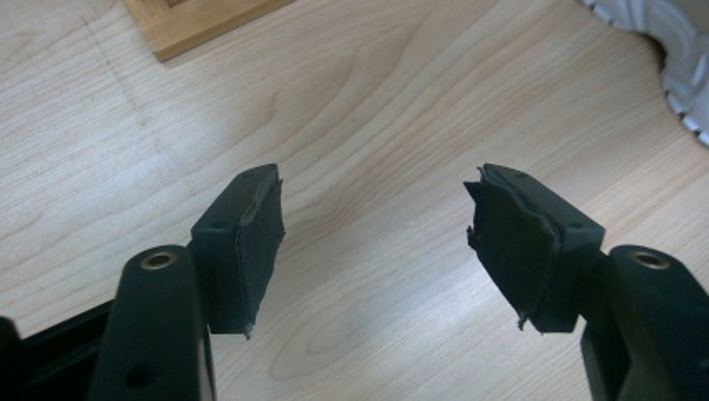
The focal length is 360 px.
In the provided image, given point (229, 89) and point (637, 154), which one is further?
point (637, 154)

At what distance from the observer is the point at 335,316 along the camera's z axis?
7.35 inches

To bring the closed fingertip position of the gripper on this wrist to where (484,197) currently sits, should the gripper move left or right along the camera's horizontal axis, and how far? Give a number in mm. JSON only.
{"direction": "right", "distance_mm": 34}

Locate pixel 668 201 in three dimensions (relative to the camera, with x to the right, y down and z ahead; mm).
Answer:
(191, 0, 219)

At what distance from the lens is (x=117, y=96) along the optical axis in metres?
0.194

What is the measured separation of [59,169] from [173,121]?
61mm

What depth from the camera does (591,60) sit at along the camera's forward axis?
0.231m

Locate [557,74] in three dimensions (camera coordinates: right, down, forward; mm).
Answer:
(128, -80, 227)

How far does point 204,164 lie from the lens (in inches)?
7.59

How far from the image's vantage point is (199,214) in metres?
0.188

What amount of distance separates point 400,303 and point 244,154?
11.5cm

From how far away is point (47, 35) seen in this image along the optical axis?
19.5 cm

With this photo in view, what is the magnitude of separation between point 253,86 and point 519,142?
15.8 cm

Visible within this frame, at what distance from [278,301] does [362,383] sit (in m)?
0.059

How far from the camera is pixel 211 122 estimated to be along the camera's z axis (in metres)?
0.197

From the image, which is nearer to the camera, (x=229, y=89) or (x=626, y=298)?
(x=626, y=298)

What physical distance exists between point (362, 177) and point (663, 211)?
0.184 m

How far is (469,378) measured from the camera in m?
0.188

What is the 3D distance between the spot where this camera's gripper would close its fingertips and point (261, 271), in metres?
0.040

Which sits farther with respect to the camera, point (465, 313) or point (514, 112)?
point (514, 112)

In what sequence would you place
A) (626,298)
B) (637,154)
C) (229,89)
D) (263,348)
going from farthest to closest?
1. (637,154)
2. (229,89)
3. (263,348)
4. (626,298)

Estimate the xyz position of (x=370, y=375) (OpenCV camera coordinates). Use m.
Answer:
(0.008, 0.089, 0.184)

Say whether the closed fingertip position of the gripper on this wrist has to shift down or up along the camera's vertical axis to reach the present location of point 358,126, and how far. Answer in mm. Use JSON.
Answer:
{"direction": "up", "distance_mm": 38}

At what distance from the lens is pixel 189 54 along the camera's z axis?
203mm

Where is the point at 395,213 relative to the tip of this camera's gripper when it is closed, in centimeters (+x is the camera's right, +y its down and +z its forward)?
(1.8, 1.1, 9.2)

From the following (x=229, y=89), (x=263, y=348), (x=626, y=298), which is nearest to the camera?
(x=626, y=298)

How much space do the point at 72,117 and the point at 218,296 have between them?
17.3cm
